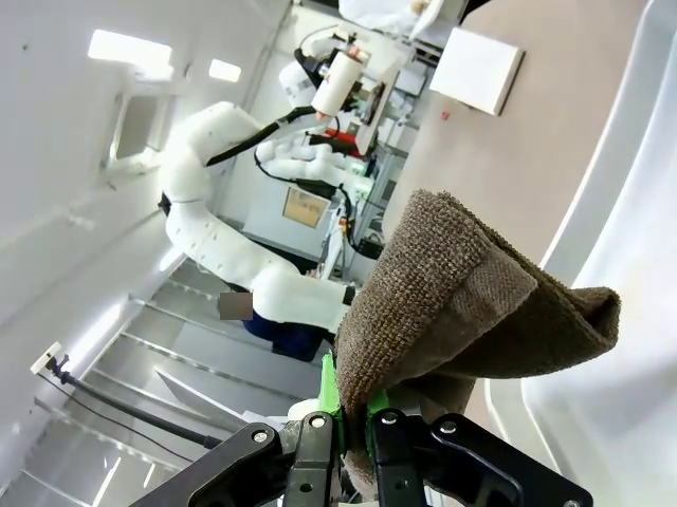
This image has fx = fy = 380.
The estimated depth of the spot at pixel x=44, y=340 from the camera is 7.1 ft.
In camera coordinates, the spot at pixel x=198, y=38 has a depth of 9.6 ft.
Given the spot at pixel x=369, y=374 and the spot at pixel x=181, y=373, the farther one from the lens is the spot at pixel x=181, y=373.
